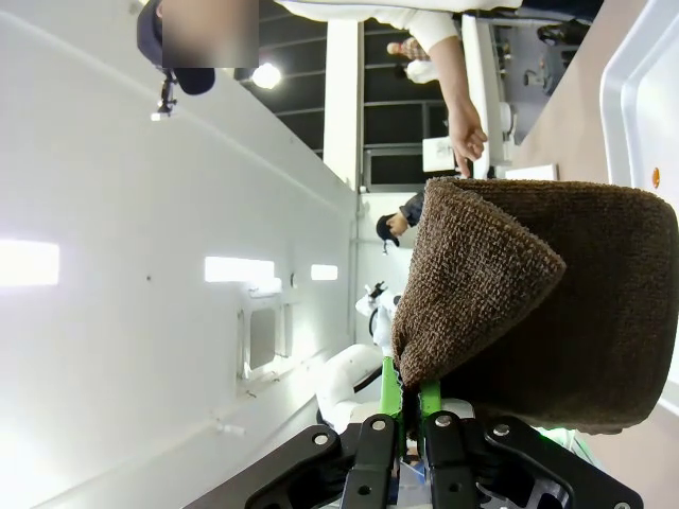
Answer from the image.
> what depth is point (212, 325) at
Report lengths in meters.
2.60
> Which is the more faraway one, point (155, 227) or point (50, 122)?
point (155, 227)
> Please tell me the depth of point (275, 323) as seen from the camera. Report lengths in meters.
3.54
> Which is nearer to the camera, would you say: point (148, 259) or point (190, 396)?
point (148, 259)
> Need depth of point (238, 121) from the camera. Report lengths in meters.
2.87
